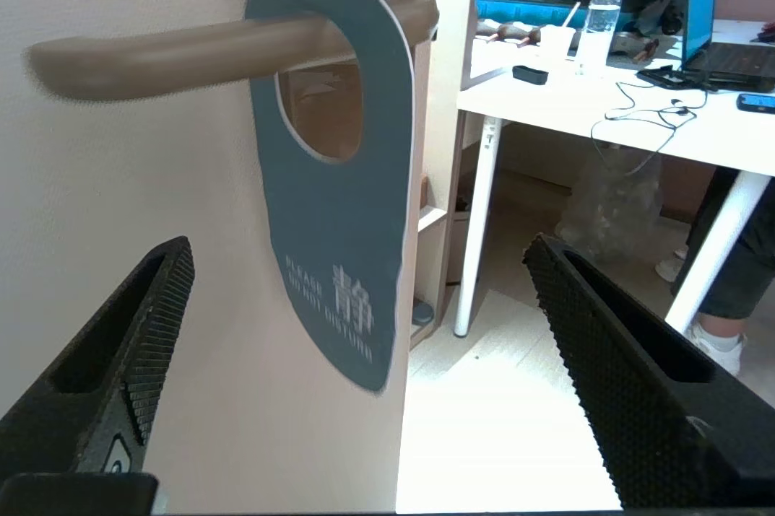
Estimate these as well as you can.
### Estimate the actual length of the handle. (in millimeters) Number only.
91

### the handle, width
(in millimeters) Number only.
17

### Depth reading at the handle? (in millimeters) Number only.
130

